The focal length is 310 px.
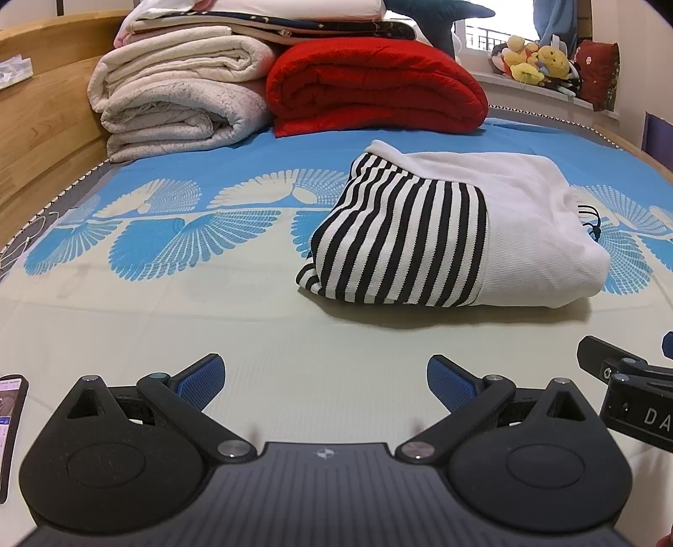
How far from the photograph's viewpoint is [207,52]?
616 mm

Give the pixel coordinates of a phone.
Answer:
(11, 420)

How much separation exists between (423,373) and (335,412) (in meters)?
0.072

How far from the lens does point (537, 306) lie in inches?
10.01

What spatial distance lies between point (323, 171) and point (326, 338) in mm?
361

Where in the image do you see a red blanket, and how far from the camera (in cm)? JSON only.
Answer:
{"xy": [373, 88], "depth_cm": 63.2}

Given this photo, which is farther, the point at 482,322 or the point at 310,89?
the point at 310,89

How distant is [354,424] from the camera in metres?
0.194

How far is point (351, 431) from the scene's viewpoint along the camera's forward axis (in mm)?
190

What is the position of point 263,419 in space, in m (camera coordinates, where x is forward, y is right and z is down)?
(0.200, -0.046, 0.097)

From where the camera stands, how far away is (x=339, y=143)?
0.643m

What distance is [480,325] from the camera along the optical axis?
0.810ft

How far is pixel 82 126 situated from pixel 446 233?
3.514 ft

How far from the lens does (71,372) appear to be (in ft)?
0.742

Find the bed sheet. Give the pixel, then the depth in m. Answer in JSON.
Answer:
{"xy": [168, 295], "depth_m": 0.304}

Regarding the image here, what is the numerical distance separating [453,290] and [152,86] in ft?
2.850

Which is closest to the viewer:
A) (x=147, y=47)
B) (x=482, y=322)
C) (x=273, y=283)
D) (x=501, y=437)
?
(x=501, y=437)

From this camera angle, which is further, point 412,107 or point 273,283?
point 412,107

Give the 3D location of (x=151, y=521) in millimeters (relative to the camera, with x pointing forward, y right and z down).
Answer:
(34, -30, 40)

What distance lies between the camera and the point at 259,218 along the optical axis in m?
0.410
